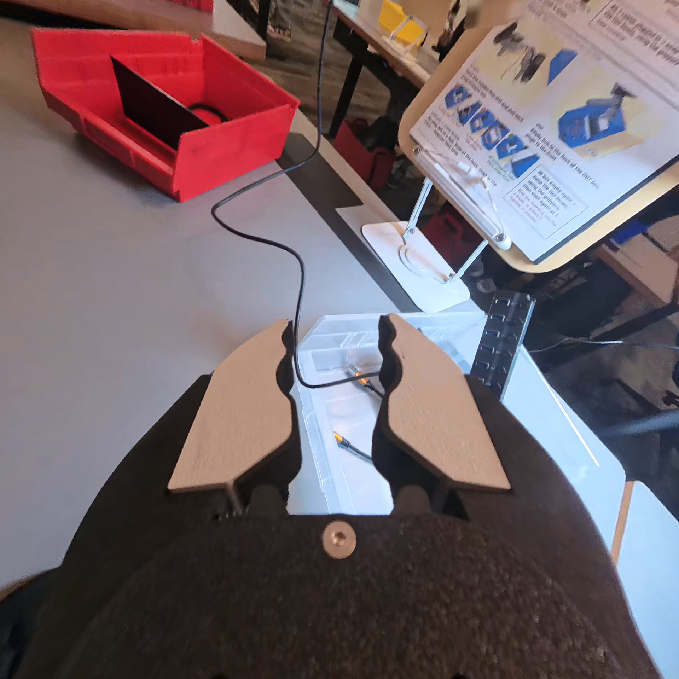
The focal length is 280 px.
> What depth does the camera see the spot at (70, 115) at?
approx. 37.4 centimeters
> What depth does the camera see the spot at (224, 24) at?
approx. 69.9 centimeters
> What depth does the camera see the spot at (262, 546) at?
approx. 4.8 centimeters
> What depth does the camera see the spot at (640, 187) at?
approx. 32.4 centimeters
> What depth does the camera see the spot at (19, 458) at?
approx. 22.2 centimeters
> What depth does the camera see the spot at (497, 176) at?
approx. 39.8 centimeters
